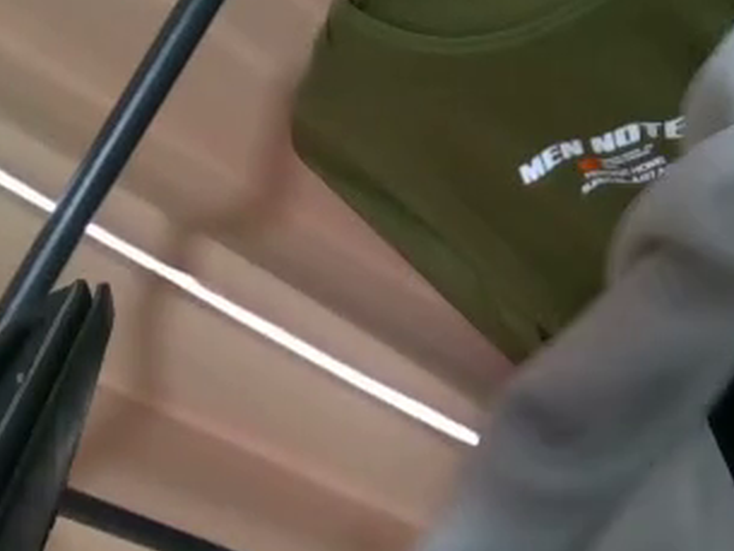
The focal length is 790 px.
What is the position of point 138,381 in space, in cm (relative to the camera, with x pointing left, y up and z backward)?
(21.4, -9.8, -71.7)

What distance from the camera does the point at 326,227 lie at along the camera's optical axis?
744 millimetres

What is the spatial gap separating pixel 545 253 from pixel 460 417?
0.727ft

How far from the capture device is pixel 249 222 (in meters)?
0.704

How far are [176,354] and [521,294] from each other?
335 millimetres

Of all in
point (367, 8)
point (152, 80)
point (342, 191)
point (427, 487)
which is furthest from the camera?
point (427, 487)

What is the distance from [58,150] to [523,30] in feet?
1.141

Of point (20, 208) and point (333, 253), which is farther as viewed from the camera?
point (333, 253)

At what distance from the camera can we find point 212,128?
2.203 ft

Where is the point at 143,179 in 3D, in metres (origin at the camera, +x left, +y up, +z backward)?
(0.184, 0.078, -0.643)

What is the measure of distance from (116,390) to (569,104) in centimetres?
46.4

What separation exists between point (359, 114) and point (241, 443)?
36.4 cm

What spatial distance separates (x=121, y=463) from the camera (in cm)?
70.6

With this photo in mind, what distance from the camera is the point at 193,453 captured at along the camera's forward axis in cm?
76.4

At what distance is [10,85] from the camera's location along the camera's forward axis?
0.581 meters

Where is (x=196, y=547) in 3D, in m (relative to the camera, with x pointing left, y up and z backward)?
(0.122, -0.192, -0.541)

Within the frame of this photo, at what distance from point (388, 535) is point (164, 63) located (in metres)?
0.652

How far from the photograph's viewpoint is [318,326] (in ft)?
2.414

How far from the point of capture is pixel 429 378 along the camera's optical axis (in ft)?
2.685

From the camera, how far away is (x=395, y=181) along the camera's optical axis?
26.97 inches

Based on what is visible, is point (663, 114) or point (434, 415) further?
point (434, 415)

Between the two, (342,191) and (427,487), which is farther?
(427,487)

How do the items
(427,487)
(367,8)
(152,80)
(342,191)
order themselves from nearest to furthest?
(152,80), (367,8), (342,191), (427,487)
